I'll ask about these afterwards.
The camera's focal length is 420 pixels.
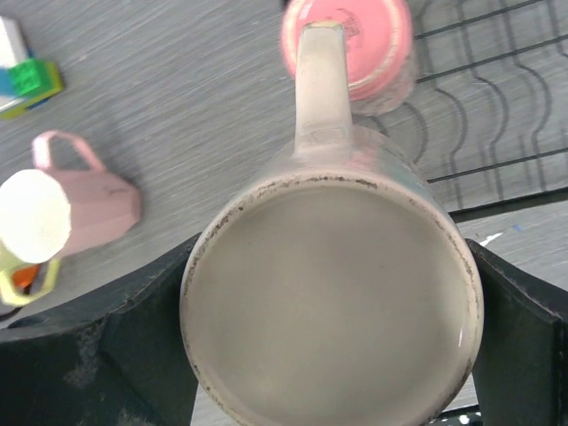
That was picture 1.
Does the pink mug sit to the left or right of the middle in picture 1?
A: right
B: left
B
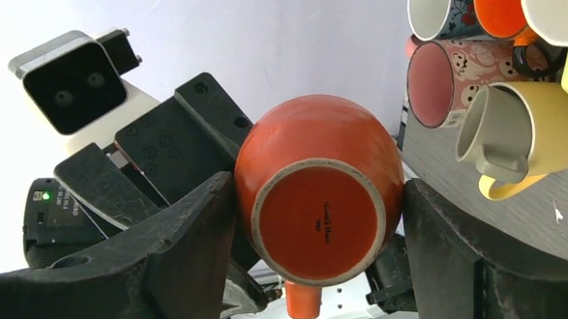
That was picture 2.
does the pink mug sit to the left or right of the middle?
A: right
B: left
A
